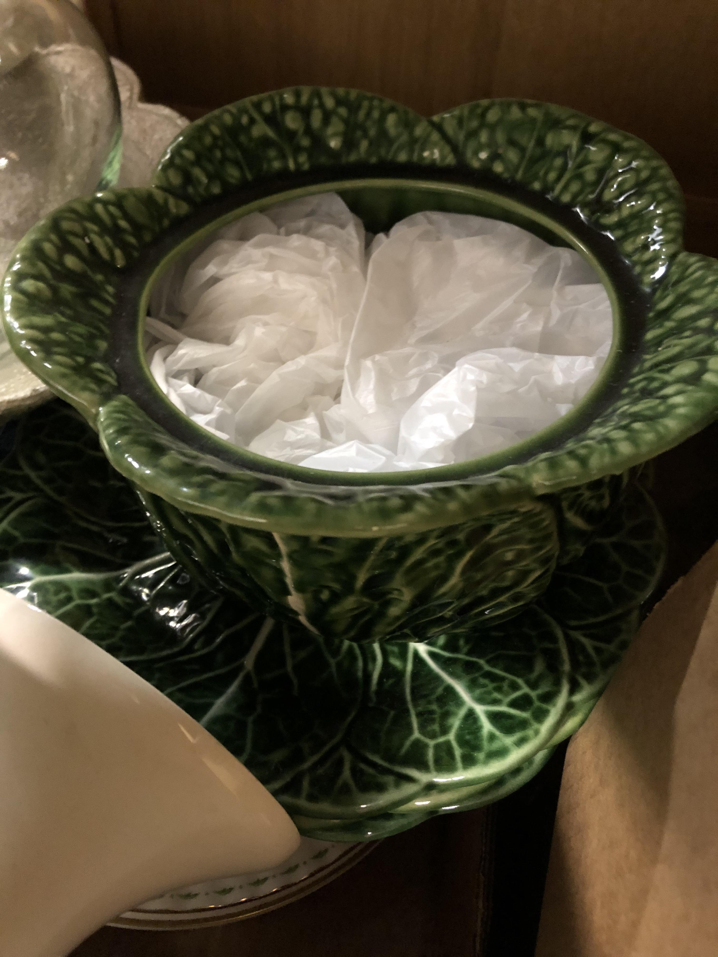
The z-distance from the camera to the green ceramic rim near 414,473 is 14.1 in.
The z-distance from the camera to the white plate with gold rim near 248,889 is 18.4 in.
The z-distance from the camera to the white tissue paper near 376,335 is 18.1 in.
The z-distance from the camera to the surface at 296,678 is 16.6 in.
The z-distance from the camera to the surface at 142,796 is 14.0 in.
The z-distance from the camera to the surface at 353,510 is 12.9 in.
